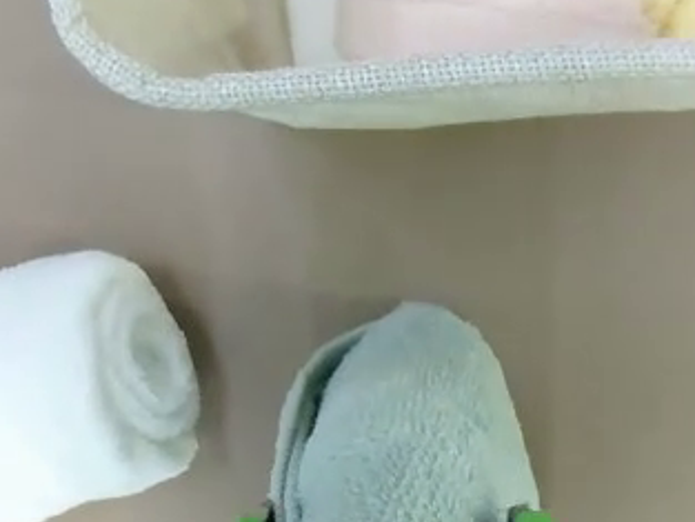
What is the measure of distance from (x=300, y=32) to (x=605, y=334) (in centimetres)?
15.0

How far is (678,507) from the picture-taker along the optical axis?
28.2 centimetres

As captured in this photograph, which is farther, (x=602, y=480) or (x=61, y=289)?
(x=602, y=480)

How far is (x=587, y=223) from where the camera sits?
271 mm

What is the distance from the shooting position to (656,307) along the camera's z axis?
272mm

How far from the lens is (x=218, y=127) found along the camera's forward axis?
286mm

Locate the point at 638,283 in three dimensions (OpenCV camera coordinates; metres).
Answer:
(0.102, 0.007, 0.272)

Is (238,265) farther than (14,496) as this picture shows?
Yes

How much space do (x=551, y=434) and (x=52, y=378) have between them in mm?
176

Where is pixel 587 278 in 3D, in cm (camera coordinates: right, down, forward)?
(8.4, 0.5, 27.4)

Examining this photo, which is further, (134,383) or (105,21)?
(134,383)

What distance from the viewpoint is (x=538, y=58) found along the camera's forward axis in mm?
132

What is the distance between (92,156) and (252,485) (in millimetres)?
142

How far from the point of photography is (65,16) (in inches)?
5.71

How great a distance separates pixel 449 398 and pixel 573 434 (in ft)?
0.47

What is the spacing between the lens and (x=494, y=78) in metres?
0.14

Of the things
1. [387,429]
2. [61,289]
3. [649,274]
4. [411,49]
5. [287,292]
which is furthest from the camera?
[287,292]

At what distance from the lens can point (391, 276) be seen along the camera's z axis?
28.4 centimetres

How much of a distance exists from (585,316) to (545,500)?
73 mm

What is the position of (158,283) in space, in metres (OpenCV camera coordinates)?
(-0.071, 0.008, 0.299)

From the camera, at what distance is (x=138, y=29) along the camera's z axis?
0.17 metres

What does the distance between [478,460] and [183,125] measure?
7.24 inches

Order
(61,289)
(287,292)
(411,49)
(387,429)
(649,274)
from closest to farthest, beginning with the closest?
(387,429) → (411,49) → (61,289) → (649,274) → (287,292)
